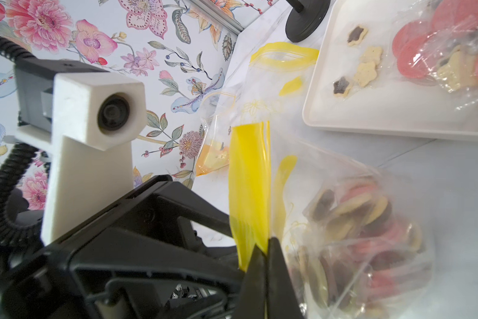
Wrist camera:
[request] If the camera pans left, does the white tray located at (401, 108) leave the frame later or earlier than whatever is at the centre right now?
[reply] Earlier
[request] If this photo were printed and then turned round through a full circle, which side would the white tray located at (401, 108) be on, left or right?
[reply] Right
